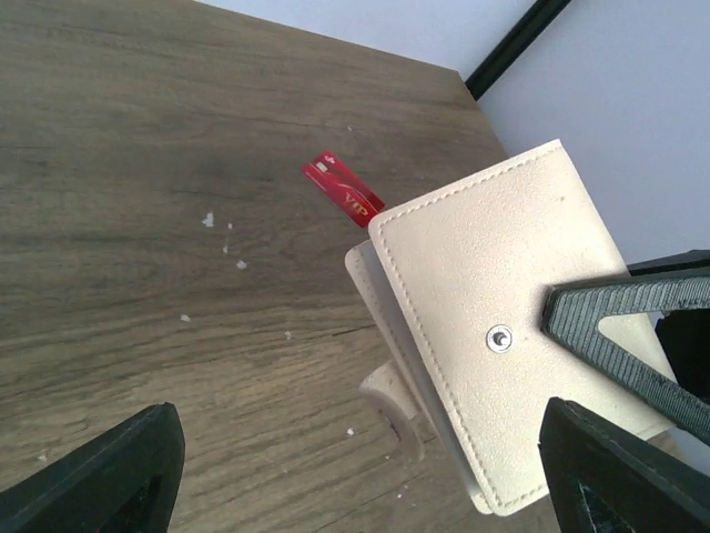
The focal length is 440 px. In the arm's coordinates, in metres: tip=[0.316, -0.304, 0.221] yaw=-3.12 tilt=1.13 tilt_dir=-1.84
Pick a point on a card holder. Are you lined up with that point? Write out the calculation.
Card holder: at (455, 272)
Spot straight below the gripper: (171, 515)
Offset right in the image ≈ 0.034 m
Offset up in the image ≈ 0.053 m
Image right, in the arm's axes = (cos(yaw), sin(yaw)) = (cos(-3.12), sin(-3.12)) = (-1.000, -0.022)
Image up, in the arm's axes = (-sin(yaw), cos(yaw)) = (0.022, -1.000)
Move = offset right × image right + offset up × image up = 0.034 × (-1.000, -0.022) + 0.053 × (0.022, -1.000) = (-0.033, -0.054) m
Target = tip + move = (0.316, -0.304) + (-0.033, -0.054) = (0.283, -0.358) m
Length of the move = √((-0.033)² + (-0.054)²) = 0.063 m
Lined up (within 0.02 m)? 0.063 ≥ 0.02, so no
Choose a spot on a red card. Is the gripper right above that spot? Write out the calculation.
Red card: at (326, 171)
Spot straight below the gripper: (171, 515)
Offset right in the image ≈ 0.079 m
Offset up in the image ≈ 0.312 m
Image right, in the arm's axes = (cos(yaw), sin(yaw)) = (cos(-3.12), sin(-3.12)) = (-1.000, -0.022)
Image up, in the arm's axes = (-sin(yaw), cos(yaw)) = (0.022, -1.000)
Move = offset right × image right + offset up × image up = 0.079 × (-1.000, -0.022) + 0.312 × (0.022, -1.000) = (-0.072, -0.314) m
Target = tip + move = (0.316, -0.304) + (-0.072, -0.314) = (0.244, -0.618) m
Length of the move = √((-0.072)² + (-0.314)²) = 0.322 m
Lined up (within 0.02 m)? 0.322 ≥ 0.02, so no
